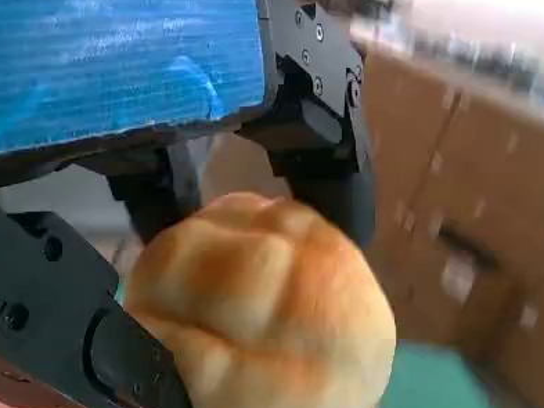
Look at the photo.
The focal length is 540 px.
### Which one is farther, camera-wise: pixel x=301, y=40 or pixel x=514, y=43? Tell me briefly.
Comparing how far pixel x=301, y=40 and pixel x=514, y=43 are from the camera, the farther is pixel x=514, y=43.

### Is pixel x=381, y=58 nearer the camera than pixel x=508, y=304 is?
No

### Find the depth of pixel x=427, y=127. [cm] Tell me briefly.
Pixel x=427, y=127 has a depth from the camera of 223 cm.

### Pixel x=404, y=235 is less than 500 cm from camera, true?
Yes

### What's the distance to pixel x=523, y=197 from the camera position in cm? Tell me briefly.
The camera sees pixel x=523, y=197 at a depth of 180 cm.

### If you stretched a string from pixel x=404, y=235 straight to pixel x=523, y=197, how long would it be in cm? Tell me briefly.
Going straight from pixel x=404, y=235 to pixel x=523, y=197 covers 55 cm.

